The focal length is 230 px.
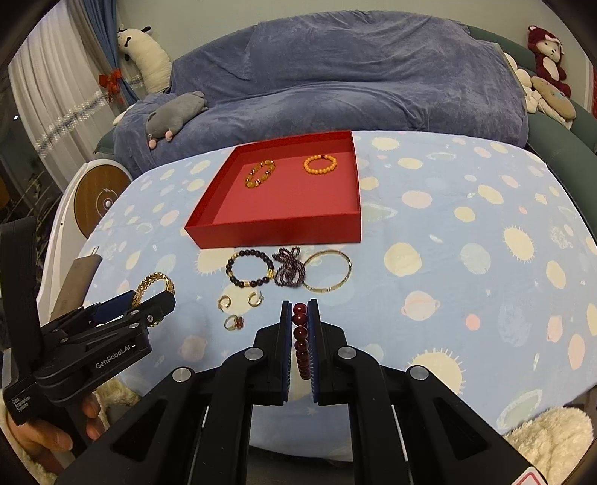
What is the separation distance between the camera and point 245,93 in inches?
47.75

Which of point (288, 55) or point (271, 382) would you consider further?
point (288, 55)

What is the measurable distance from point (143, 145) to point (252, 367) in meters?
1.422

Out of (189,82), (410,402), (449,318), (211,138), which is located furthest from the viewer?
(189,82)

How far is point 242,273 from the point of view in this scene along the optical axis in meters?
0.295

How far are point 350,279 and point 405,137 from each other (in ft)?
1.268

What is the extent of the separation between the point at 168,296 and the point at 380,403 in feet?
0.591

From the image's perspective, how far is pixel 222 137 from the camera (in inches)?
37.77

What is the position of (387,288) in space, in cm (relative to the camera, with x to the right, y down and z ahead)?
(9.7, 5.0, 23.8)

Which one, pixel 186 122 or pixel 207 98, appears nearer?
pixel 186 122

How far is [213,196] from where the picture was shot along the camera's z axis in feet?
1.245

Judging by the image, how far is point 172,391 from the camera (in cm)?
5.0

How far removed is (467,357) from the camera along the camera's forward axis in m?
0.164

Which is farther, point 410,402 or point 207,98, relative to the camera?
point 207,98

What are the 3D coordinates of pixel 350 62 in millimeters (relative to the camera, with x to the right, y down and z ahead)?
(273, -972, 955)

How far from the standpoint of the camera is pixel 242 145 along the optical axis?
453 mm

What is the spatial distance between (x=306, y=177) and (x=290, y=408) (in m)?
0.353

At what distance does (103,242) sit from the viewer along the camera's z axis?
453 millimetres

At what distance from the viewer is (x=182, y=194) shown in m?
0.477

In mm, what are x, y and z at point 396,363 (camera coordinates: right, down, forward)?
(93, 113, 184)

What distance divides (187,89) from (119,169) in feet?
2.496

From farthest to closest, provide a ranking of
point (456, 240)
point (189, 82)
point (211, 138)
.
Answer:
point (189, 82) → point (211, 138) → point (456, 240)

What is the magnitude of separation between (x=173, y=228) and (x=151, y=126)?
103.0 cm
